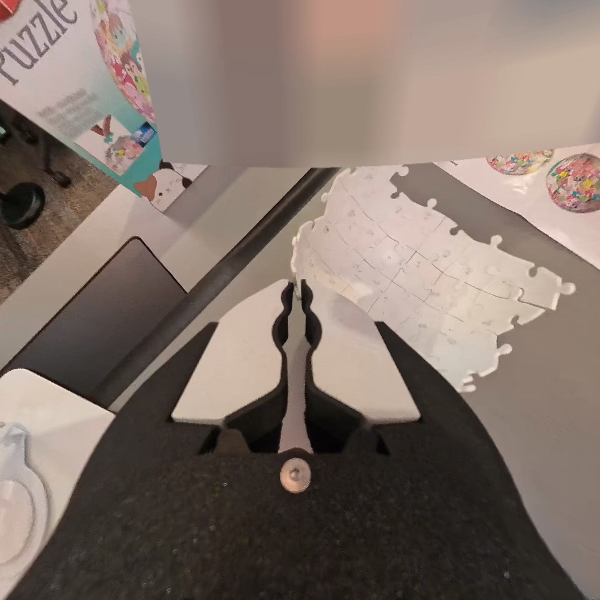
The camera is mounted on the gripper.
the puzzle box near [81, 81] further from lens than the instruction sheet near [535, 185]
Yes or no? No.
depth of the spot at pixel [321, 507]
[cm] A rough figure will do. 4
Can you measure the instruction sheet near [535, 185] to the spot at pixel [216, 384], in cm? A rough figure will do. 26
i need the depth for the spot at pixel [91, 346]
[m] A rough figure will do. 0.25
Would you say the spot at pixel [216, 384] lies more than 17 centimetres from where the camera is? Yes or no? No.
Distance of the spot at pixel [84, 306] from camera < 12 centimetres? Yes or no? No.
